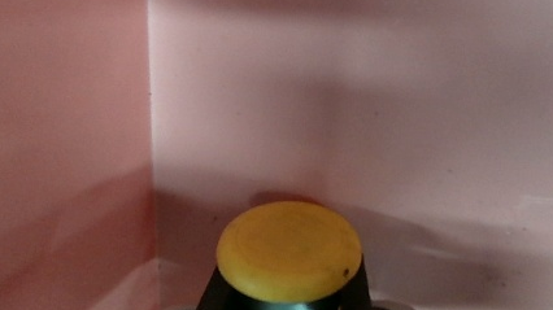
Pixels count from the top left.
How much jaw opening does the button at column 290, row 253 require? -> It measures about 3.9 centimeters.
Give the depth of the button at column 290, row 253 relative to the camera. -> Estimated at 13.2 centimeters.
